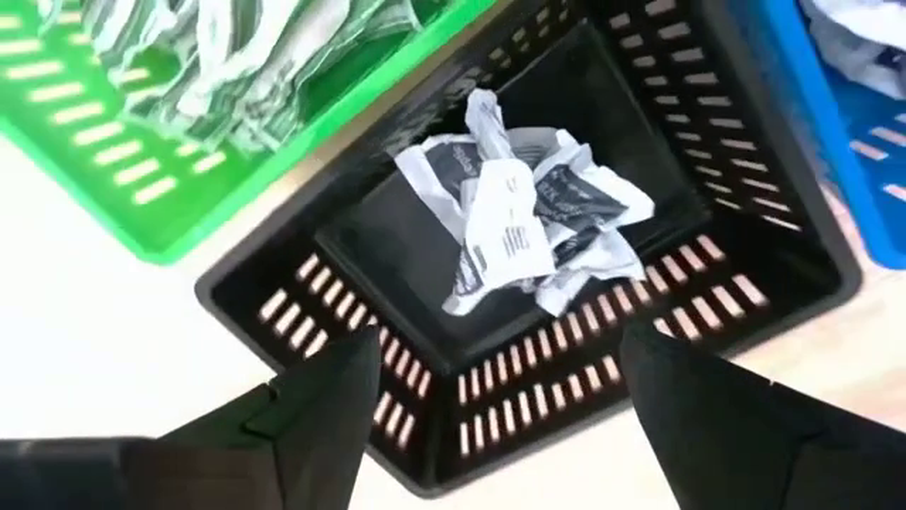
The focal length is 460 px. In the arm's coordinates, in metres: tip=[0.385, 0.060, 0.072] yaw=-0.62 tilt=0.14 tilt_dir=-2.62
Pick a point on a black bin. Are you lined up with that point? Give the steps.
Black bin: pixel (736, 225)
Where the gripper would land: (497, 277)
Gap right in the picture ≈ 0.079 m
Gap up in the picture ≈ 0.008 m
Picture right, in the arm's axes = (cos(yaw), sin(yaw)) = (cos(-0.62), sin(-0.62)) = (0.814, -0.581)
Picture up, in the arm's axes = (-sin(yaw), cos(yaw)) = (0.581, 0.814)
Move = gap right × picture right + gap up × picture up = 0.079 × (0.814, -0.581) + 0.008 × (0.581, 0.814) = (0.069, -0.039) m
Target = tip + move = (0.385, 0.060) + (0.069, -0.039) = (0.454, 0.021) m
Distance to move = √(0.069² + (-0.039)²) = 0.079 m
Lined up (within 0.02 m)? 0.079 ≥ 0.02, so no
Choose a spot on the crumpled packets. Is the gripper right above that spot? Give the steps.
Crumpled packets: pixel (523, 220)
Where the gripper would land: (497, 277)
Gap right in the picture ≈ 0.008 m
Gap up in the picture ≈ 0.015 m
Picture right, in the arm's axes = (cos(yaw), sin(yaw)) = (cos(-0.62), sin(-0.62)) = (0.814, -0.581)
Picture up, in the arm's axes = (-sin(yaw), cos(yaw)) = (0.581, 0.814)
Move = gap right × picture right + gap up × picture up = 0.008 × (0.814, -0.581) + 0.015 × (0.581, 0.814) = (0.015, 0.008) m
Target = tip + move = (0.385, 0.060) + (0.015, 0.008) = (0.400, 0.068) m
Distance to move = √(0.015² + 0.008²) = 0.017 m
Lined up (within 0.02 m)? 0.017 < 0.02, so yes
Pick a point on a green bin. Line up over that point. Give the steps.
Green bin: pixel (128, 184)
Where the gripper would land: (497, 277)
Gap right in the picture ≈ -0.107 m
Gap up in the picture ≈ 0.028 m
Picture right, in the arm's axes = (cos(yaw), sin(yaw)) = (cos(-0.62), sin(-0.62)) = (0.814, -0.581)
Picture up, in the arm's axes = (-sin(yaw), cos(yaw)) = (0.581, 0.814)
Move = gap right × picture right + gap up × picture up = -0.107 × (0.814, -0.581) + 0.028 × (0.581, 0.814) = (-0.071, 0.085) m
Target = tip + move = (0.385, 0.060) + (-0.071, 0.085) = (0.314, 0.145) m
Distance to move = √((-0.071)² + 0.085²) = 0.111 m
Already lined up (within 0.02 m)? 0.111 ≥ 0.02, so no
